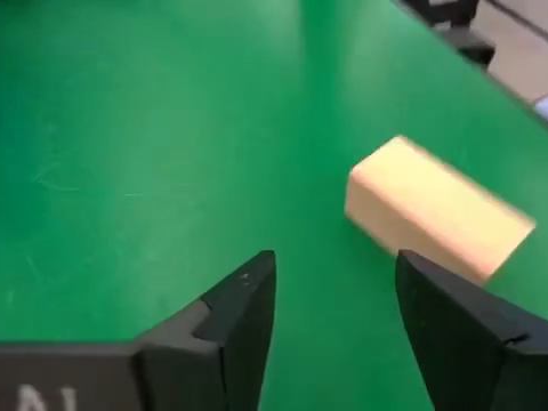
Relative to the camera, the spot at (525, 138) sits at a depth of 18 cm.
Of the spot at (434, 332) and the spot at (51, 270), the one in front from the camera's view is the spot at (434, 332).
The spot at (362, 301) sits 14 cm from the camera.
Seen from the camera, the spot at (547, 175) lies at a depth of 16 cm.
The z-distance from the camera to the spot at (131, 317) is 14 cm.
